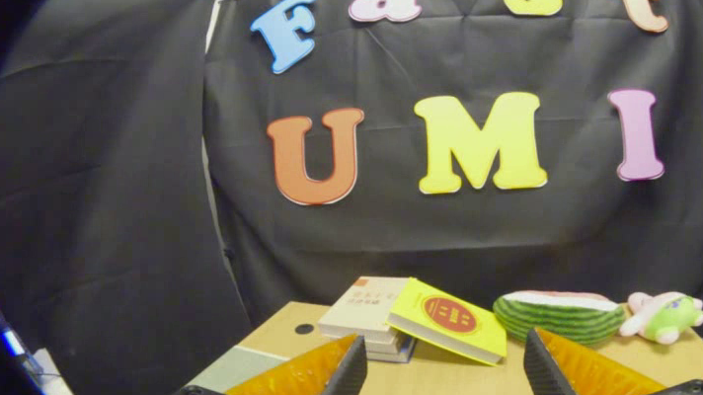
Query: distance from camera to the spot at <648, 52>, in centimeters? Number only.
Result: 56.2
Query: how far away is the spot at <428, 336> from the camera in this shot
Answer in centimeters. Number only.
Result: 56.8
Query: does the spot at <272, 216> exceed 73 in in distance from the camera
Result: no
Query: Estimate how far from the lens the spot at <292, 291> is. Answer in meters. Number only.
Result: 1.126
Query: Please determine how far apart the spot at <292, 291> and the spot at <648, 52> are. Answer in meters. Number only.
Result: 1.507
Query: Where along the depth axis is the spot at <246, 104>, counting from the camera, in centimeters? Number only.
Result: 108.7
